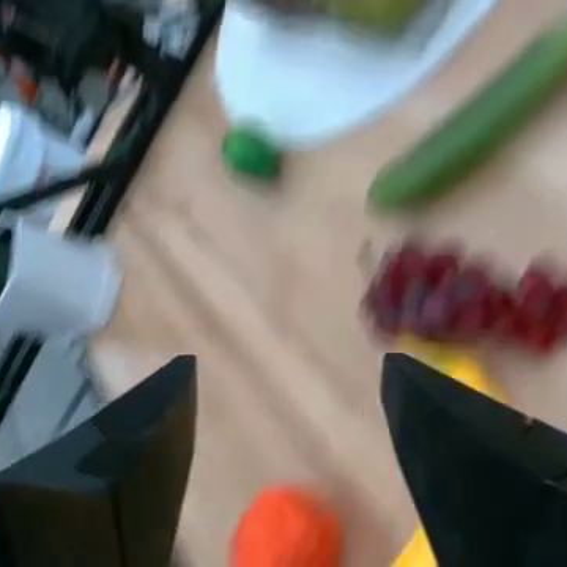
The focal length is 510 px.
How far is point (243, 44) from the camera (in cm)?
58.0
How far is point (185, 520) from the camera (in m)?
0.46
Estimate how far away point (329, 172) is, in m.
0.45
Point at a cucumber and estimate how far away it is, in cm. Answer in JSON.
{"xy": [463, 140], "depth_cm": 32.5}
